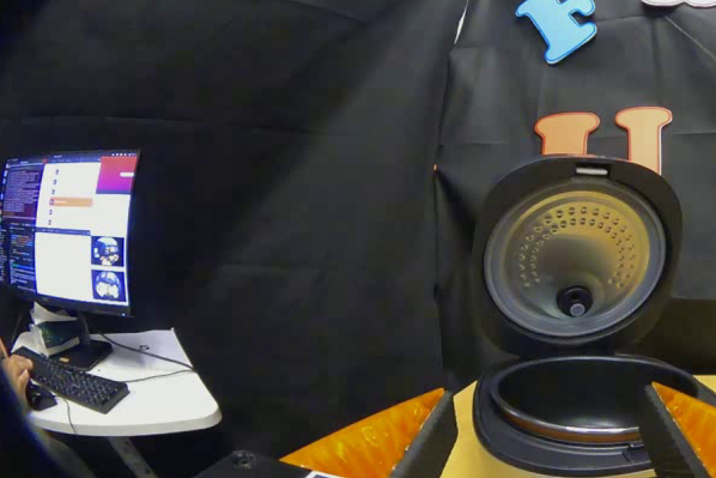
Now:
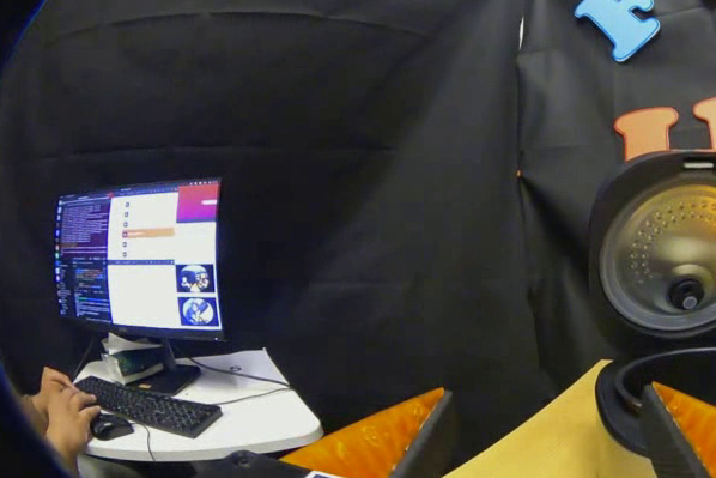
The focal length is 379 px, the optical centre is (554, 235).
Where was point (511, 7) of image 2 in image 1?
[455, 1]
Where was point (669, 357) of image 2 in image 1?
[555, 363]
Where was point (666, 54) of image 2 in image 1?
[597, 60]
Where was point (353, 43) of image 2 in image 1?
[293, 23]
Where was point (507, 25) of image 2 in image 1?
[447, 18]
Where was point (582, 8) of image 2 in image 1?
[524, 8]
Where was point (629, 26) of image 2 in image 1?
[566, 29]
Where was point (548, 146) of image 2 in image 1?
[467, 143]
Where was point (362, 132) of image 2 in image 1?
[285, 114]
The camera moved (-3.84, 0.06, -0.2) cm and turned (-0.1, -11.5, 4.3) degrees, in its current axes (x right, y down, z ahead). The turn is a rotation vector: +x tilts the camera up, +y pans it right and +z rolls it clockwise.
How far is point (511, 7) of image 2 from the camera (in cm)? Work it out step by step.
Match in image 1: (455, 1)
Lens distortion: too large to triangulate
Estimated depth: about 99.1 cm
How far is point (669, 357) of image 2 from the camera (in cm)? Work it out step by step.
Match in image 1: (555, 363)
Lens distortion: too large to triangulate
Estimated depth: about 38.5 cm
